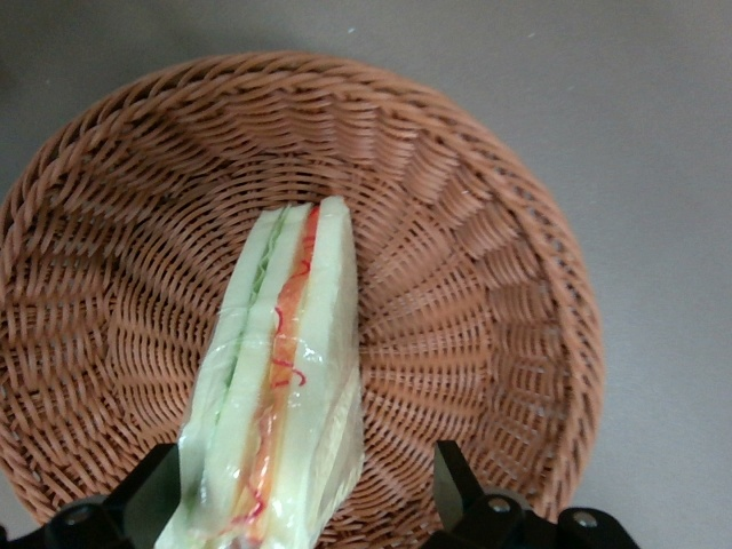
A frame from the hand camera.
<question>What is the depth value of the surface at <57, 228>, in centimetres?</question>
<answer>20.7</answer>
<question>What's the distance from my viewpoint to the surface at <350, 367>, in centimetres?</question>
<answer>19.8</answer>
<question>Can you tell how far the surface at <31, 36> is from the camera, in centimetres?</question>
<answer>23.5</answer>
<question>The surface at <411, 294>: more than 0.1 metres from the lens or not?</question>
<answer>Yes.</answer>
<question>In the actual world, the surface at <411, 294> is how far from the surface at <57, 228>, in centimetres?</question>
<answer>17.4</answer>
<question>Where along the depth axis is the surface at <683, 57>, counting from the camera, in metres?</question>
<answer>0.229</answer>
